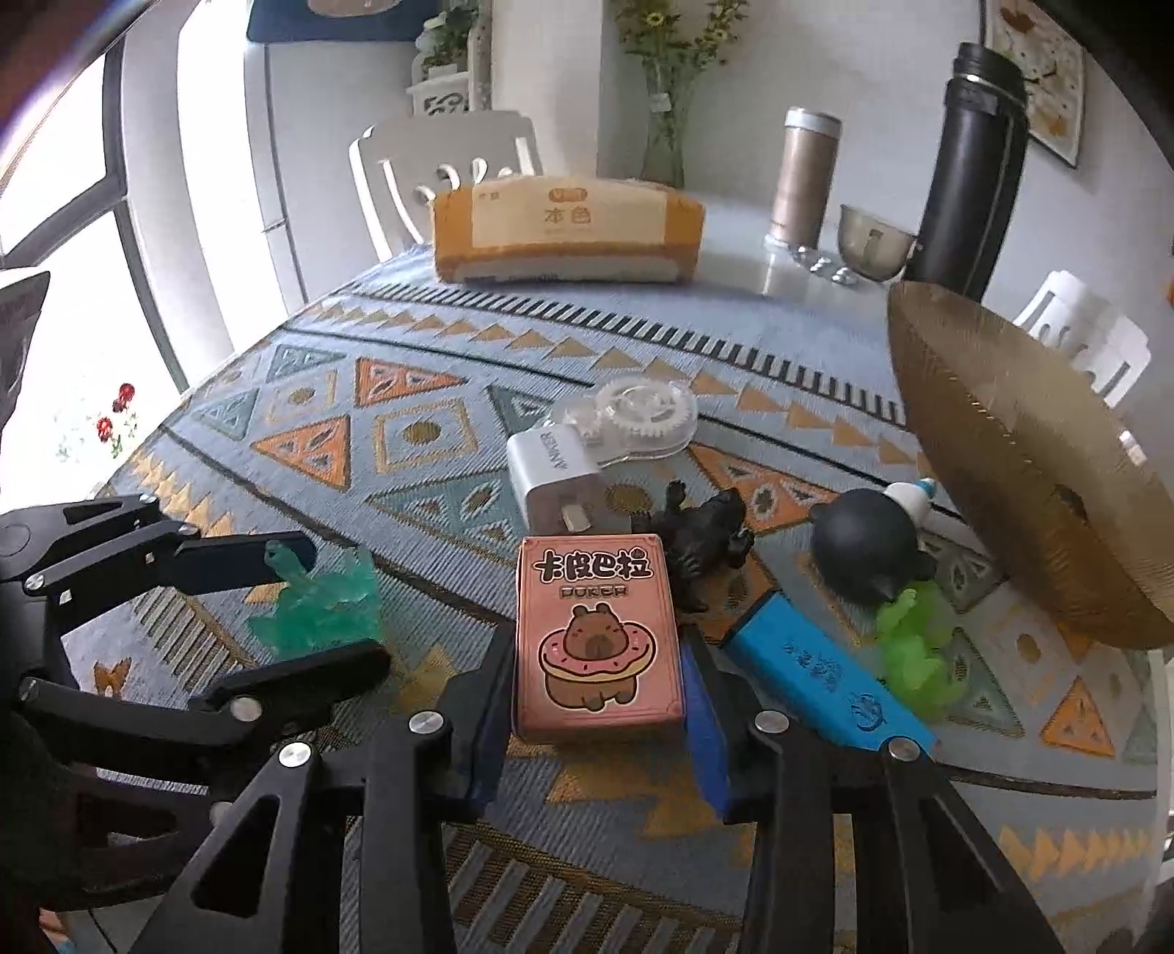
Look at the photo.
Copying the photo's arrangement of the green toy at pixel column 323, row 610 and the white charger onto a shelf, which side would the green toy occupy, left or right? left
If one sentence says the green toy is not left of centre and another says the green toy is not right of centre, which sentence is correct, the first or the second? the second
